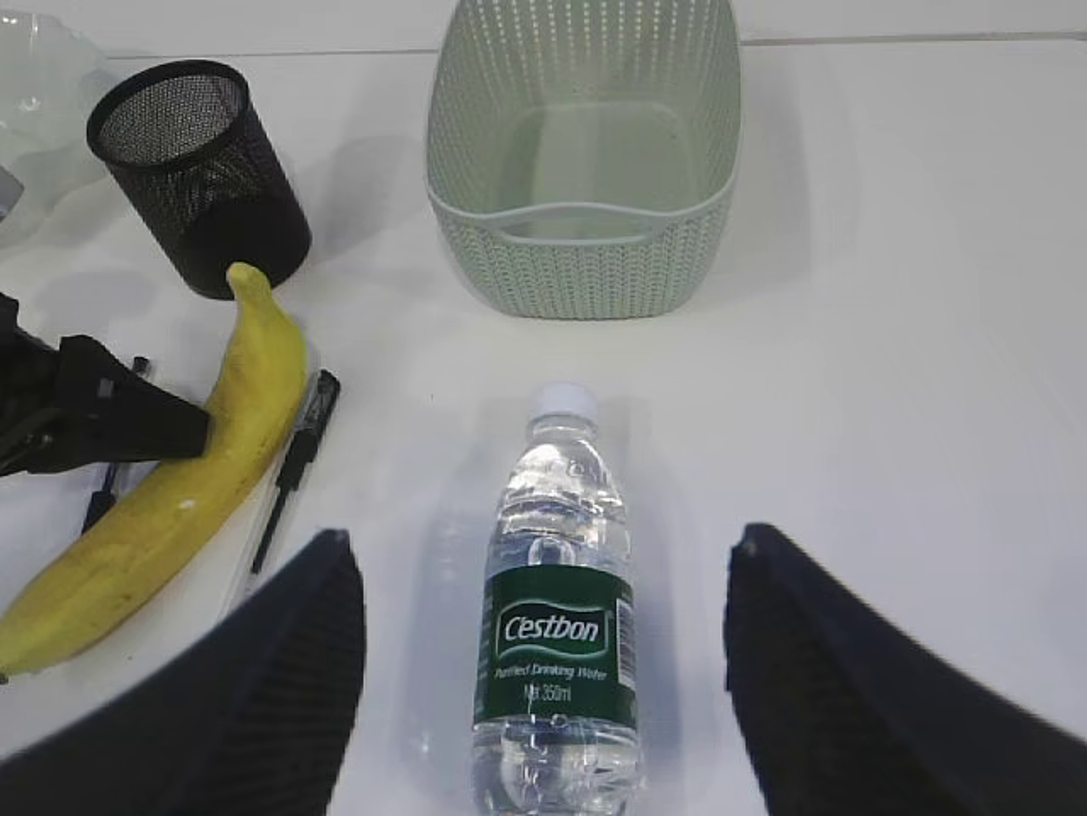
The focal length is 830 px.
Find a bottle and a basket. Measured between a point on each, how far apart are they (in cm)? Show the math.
Bottle: pixel (556, 748), depth: about 28.3 cm
Basket: pixel (583, 131), depth: about 53.5 cm
Difference across the image: about 28.3 cm
Depth difference = 53.5 - 28.3 = 25.2 cm
Straight-line distance = sqrt(difference across the image^2 + depth difference^2) = sqrt(28.3^2 + 25.2^2) = 37.9 cm
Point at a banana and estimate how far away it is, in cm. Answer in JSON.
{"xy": [160, 526], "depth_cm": 37.3}
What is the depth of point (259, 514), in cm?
40.5
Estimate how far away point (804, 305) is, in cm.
44.1
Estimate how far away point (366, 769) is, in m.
0.336
